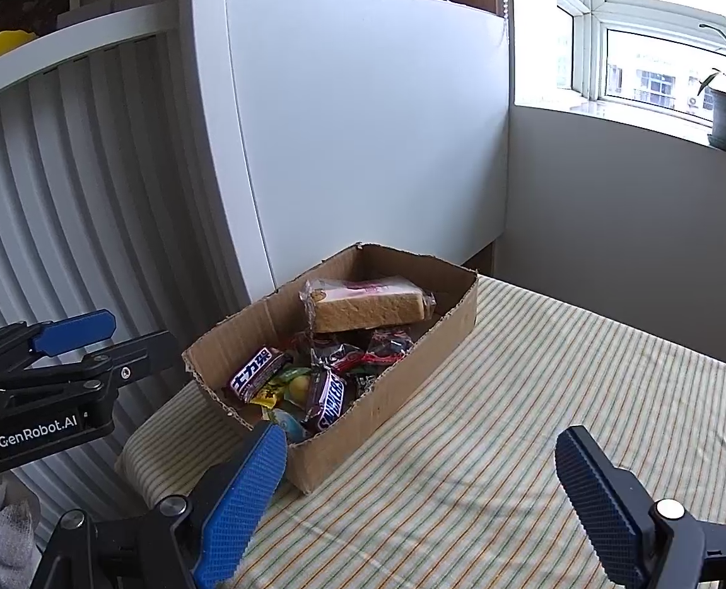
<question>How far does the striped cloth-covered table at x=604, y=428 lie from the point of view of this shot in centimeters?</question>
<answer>25.5</answer>
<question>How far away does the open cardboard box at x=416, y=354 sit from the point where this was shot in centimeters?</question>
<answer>29.4</answer>
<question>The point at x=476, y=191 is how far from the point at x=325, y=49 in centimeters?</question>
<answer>44.4</answer>
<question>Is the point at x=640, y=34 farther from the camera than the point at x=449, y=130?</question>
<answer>yes</answer>
